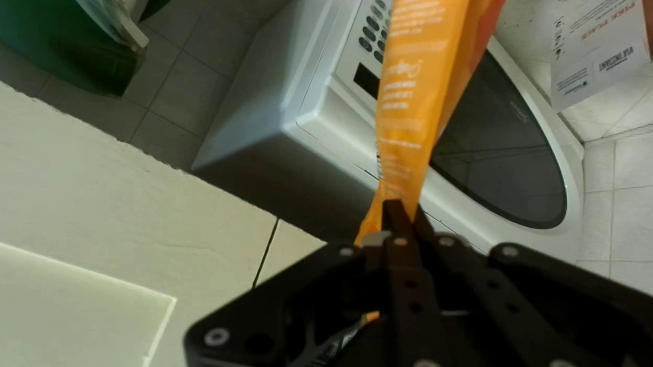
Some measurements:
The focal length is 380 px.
> Depth estimate for the spot at pixel (269, 182), please. Give it in cm.
About 45 cm.
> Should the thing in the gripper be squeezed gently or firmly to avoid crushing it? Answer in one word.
Gently
> Estimate the distance between the camera and the spot at pixel (300, 132). Give it in cm.
About 31 cm.
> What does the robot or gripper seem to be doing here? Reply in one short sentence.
It seems to be holding up a printed packet in a kitchen.
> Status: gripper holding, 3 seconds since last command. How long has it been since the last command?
3 seconds
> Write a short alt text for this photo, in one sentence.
A black gripper holds an orange packet in front of a white microwave on a kitchen counter.
> In terms of depth, which comes first from the camera: the spot at pixel (333, 261) or the printed white carton at (595, 56)?
The spot at pixel (333, 261).
